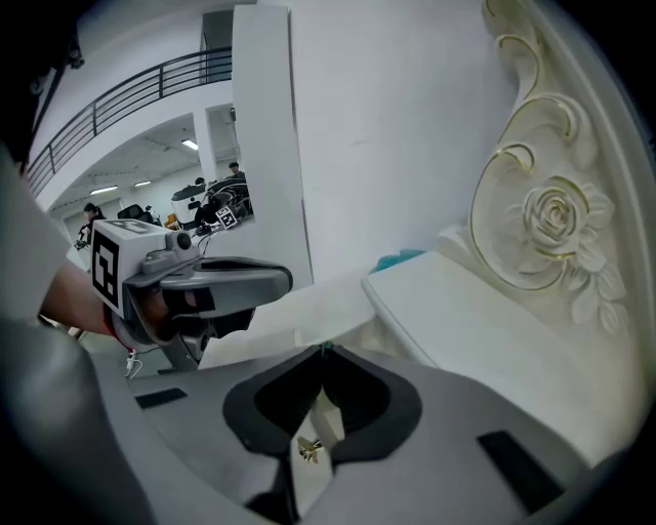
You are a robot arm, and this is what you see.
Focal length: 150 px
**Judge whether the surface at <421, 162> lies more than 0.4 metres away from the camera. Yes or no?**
no

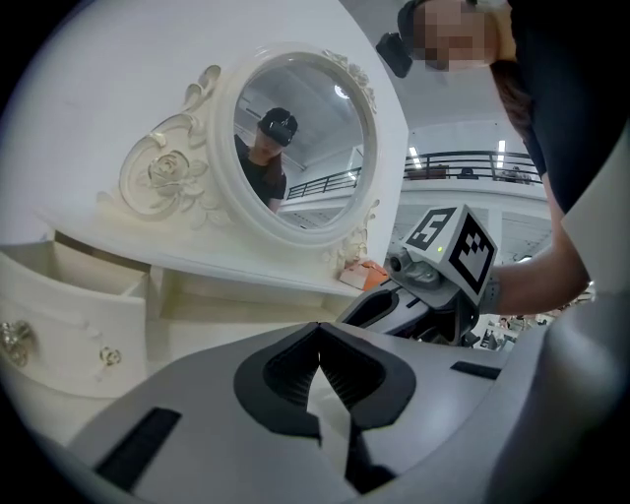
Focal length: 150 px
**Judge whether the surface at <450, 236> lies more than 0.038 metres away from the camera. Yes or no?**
yes

